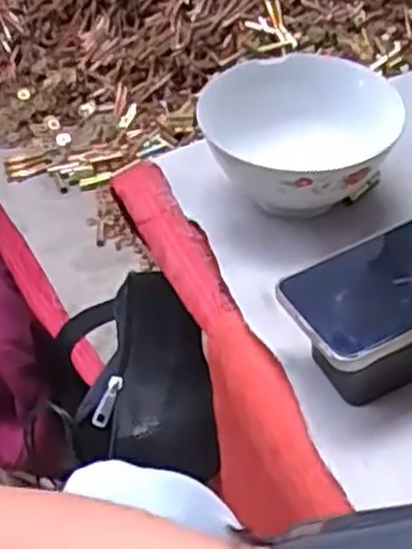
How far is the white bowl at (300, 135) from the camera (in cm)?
57.8
